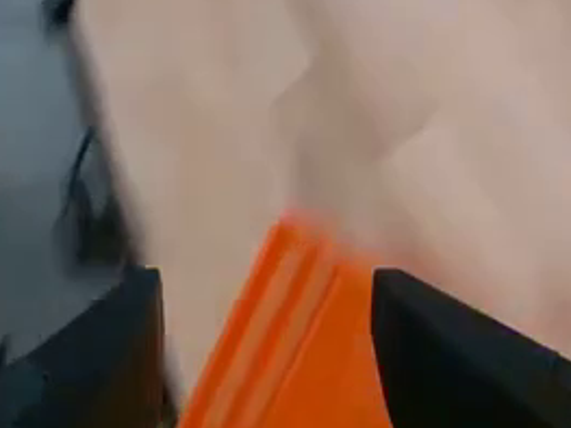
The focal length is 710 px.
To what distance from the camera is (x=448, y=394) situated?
0.085 m

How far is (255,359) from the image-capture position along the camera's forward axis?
39.1 centimetres

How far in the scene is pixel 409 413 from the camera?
3.76 inches

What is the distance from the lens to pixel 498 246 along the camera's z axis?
0.344 meters

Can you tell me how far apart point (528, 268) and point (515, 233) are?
0.017 m

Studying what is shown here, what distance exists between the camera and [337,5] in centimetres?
42.1

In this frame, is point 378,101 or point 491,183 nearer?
point 491,183

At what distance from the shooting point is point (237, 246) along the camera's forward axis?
0.451 metres

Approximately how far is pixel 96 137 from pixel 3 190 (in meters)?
1.827

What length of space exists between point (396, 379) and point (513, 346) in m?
0.022

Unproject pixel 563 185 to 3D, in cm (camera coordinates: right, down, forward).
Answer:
(12.2, -1.3, 32.8)

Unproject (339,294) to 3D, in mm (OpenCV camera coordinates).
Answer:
(28, 43, 394)

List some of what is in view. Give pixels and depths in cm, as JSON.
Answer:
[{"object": "orange basket", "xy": [285, 366], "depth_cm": 40.7}]

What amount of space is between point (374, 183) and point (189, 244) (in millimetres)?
149

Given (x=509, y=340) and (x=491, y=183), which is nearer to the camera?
(x=509, y=340)

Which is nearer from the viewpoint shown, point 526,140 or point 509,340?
point 509,340

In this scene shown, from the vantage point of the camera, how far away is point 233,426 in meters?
0.406

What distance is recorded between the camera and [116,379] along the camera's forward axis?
7.3 centimetres
